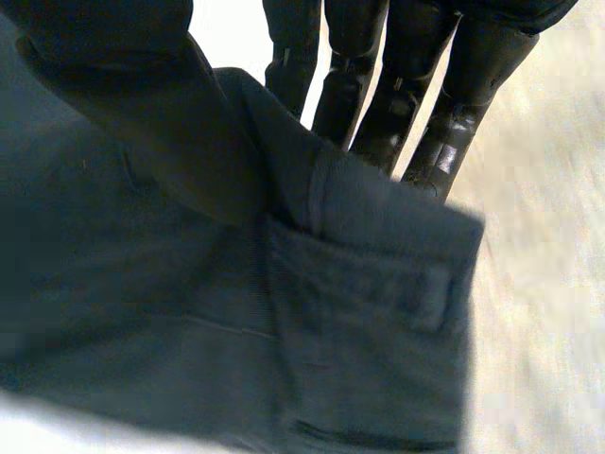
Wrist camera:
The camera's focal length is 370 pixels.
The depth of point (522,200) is 23.1 in.
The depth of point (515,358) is 21.8 in.
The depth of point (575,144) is 22.0 in.
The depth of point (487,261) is 23.6 in.
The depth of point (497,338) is 22.5 in.
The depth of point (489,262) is 23.5 in.
